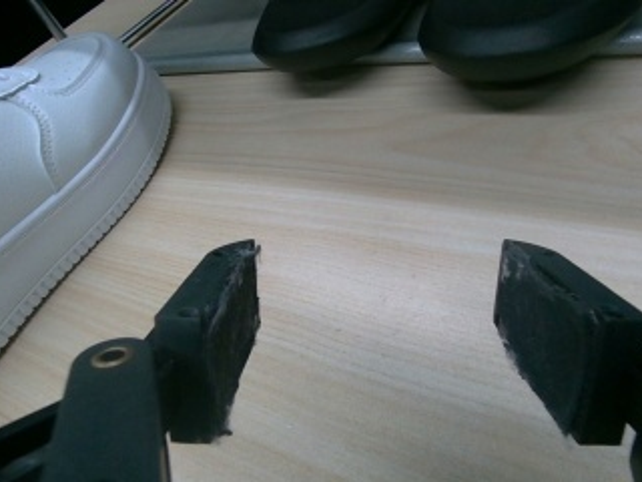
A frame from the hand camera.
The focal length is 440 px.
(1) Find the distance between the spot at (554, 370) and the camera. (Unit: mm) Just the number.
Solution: 74
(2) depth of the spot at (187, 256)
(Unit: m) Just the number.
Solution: 0.196
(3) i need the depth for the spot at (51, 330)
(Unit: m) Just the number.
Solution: 0.192
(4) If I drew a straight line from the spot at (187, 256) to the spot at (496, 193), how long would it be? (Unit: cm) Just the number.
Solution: 13.2
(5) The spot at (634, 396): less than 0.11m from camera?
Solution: yes
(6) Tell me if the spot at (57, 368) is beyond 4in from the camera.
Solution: yes
